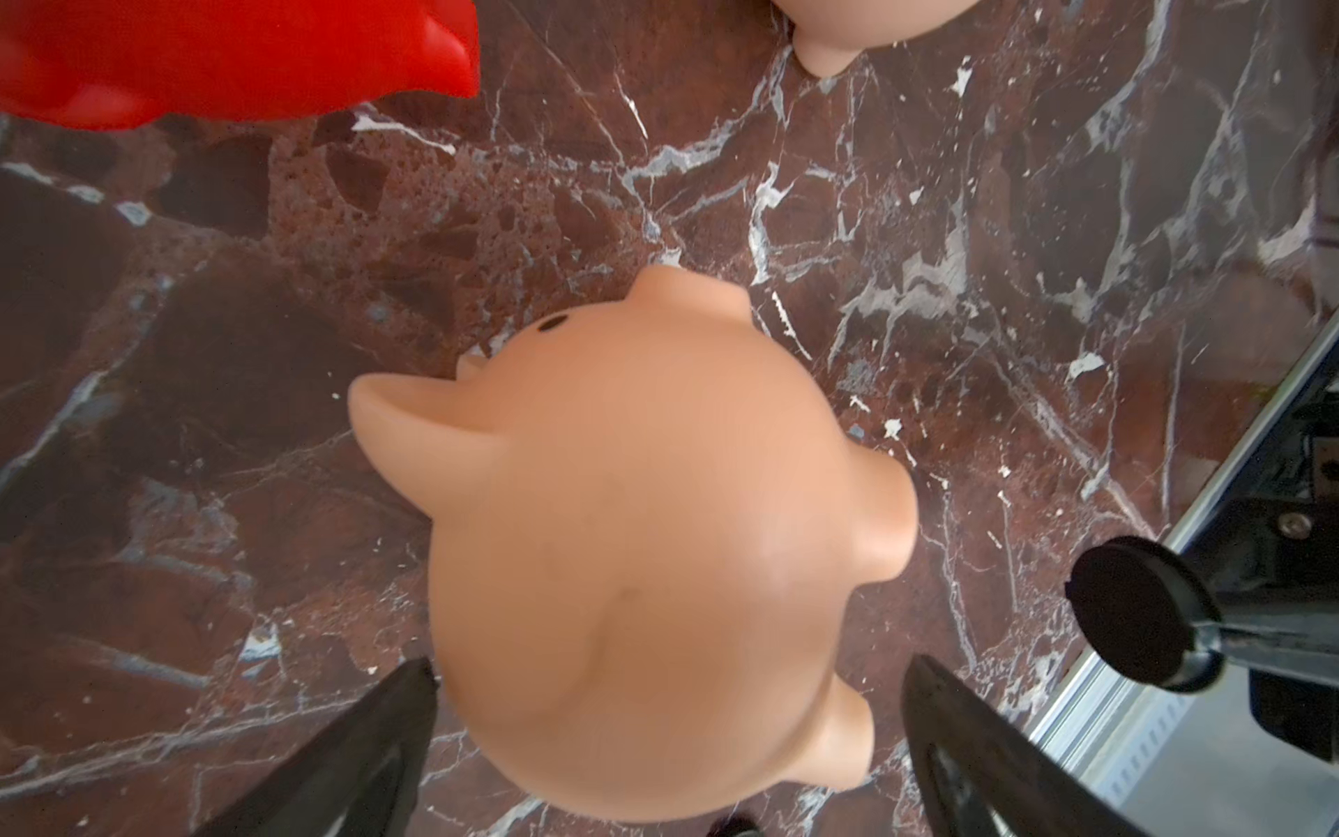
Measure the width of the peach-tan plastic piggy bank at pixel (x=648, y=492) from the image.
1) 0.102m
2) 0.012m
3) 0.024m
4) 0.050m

1

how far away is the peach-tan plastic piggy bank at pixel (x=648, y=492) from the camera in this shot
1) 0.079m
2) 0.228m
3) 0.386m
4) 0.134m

1

